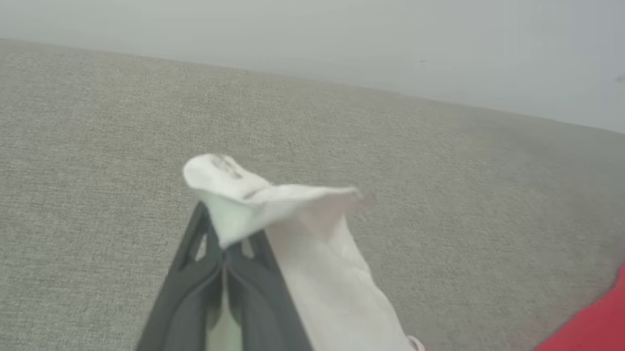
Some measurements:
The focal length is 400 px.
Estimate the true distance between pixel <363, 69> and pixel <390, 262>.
It comes to 45 centimetres.

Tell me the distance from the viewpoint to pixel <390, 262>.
25 centimetres or so.

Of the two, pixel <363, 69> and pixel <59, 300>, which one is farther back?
Pixel <363, 69> is more distant.

